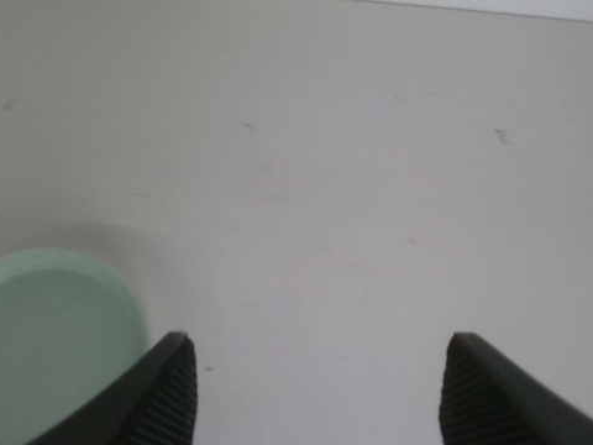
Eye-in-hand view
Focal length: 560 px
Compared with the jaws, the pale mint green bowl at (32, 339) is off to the left.
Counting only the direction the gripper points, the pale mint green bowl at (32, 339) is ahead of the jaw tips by 0.28 m.
